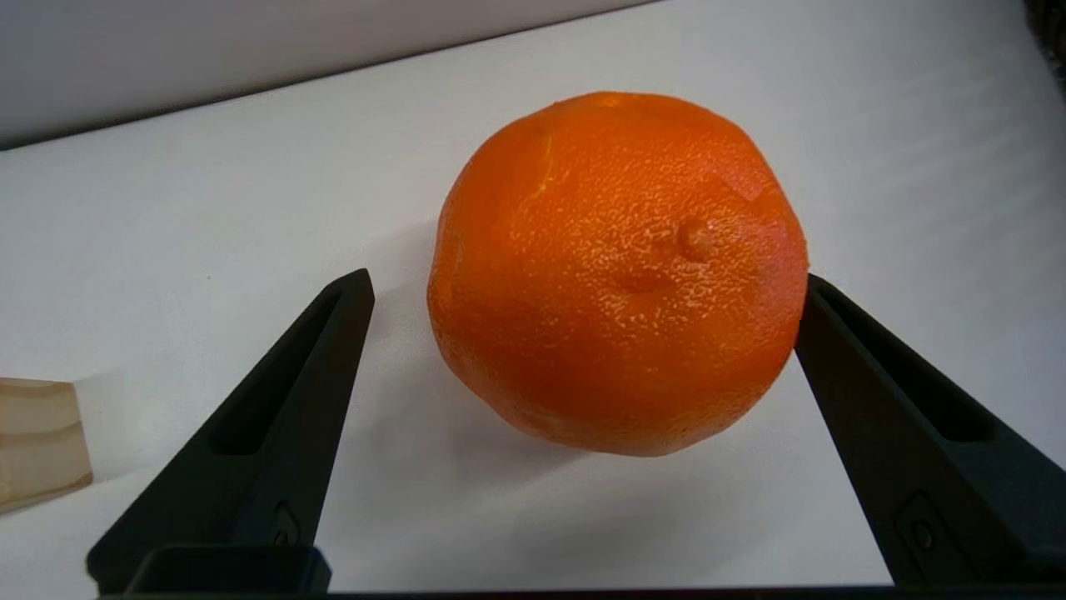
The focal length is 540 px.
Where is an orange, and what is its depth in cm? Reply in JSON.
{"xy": [620, 273], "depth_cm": 7.8}
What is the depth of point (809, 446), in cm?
16.3
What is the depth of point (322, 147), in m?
0.155
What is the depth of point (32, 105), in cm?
13.2
